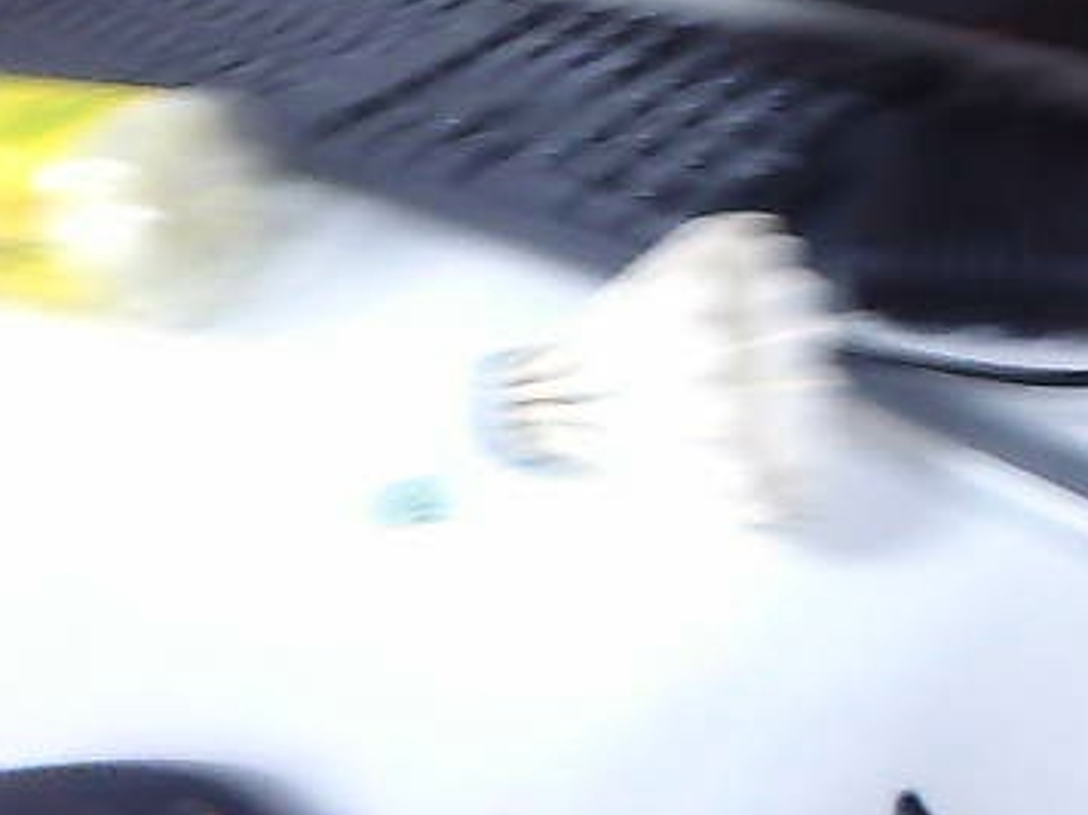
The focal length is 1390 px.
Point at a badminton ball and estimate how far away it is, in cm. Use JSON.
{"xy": [691, 384], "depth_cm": 28.0}
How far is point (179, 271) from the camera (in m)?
0.396
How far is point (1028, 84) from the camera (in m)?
0.387
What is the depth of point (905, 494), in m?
0.310
